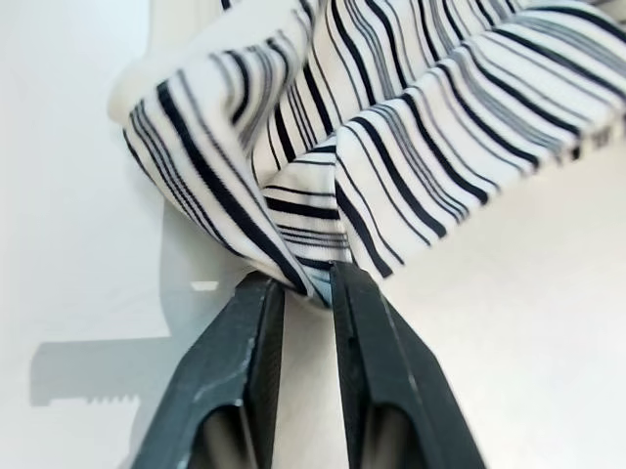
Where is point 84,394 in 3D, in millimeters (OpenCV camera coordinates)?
(-66, 42, 86)

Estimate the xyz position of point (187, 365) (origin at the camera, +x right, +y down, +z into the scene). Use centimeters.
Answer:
(-2.6, 2.4, 6.1)

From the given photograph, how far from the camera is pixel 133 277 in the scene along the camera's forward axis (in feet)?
0.312

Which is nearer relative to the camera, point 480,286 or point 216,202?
point 216,202

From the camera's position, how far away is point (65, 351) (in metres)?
0.088

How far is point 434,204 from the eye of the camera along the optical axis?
0.381ft

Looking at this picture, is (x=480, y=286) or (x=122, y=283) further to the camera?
(x=480, y=286)

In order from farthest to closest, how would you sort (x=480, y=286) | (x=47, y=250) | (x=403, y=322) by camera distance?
(x=480, y=286) > (x=47, y=250) > (x=403, y=322)

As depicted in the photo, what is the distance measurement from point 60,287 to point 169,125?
0.061 metres

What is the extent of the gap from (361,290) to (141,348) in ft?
0.232

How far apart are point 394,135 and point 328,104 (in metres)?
0.028

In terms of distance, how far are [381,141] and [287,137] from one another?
3.5cm

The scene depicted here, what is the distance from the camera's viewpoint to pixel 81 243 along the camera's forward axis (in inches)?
3.73

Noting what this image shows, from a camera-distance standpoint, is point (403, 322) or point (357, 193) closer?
point (403, 322)

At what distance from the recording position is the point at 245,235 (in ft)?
0.264

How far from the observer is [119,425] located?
0.086 meters

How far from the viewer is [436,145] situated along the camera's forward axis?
11.8 centimetres

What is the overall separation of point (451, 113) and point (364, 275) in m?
0.088

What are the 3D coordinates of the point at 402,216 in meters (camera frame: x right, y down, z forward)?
(0.034, -0.013, 0.112)

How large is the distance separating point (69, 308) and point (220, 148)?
0.224 feet

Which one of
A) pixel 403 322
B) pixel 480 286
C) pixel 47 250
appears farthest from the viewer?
pixel 480 286

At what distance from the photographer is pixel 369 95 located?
4.70 inches

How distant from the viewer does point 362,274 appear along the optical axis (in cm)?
7.8
